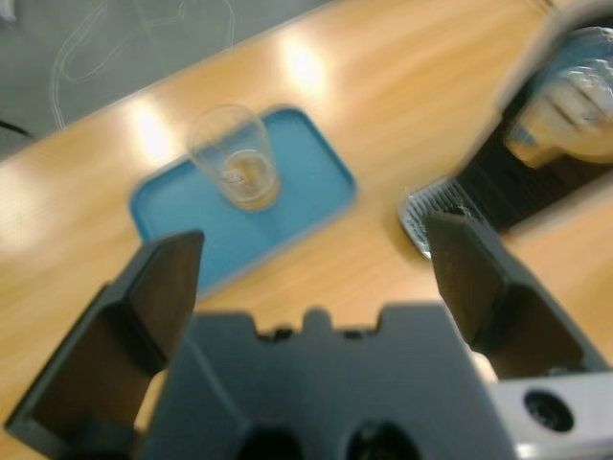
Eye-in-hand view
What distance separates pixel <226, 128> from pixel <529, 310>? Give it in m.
0.375m
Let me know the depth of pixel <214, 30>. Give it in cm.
147.2cm
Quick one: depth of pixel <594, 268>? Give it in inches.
11.0in
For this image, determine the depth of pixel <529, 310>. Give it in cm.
7.0cm
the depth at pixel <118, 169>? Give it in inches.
14.2in
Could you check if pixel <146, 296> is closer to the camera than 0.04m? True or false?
False
